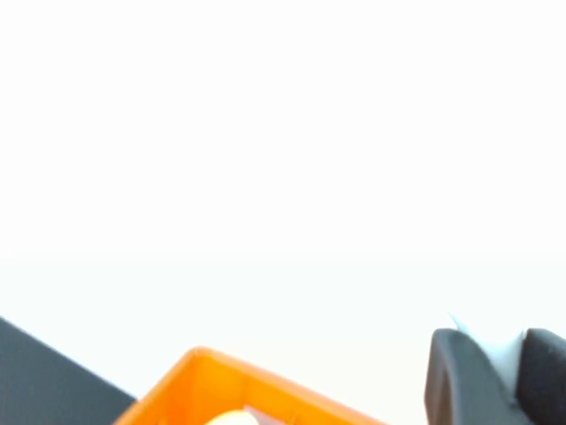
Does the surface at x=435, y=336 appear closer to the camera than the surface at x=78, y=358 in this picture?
yes
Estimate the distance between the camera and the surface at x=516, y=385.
about 0.115 m
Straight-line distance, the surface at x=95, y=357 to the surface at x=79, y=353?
about 0.014 m
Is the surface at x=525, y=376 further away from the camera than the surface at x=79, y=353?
no
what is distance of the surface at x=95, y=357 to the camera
about 0.452 m
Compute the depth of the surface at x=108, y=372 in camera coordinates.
about 0.445 m
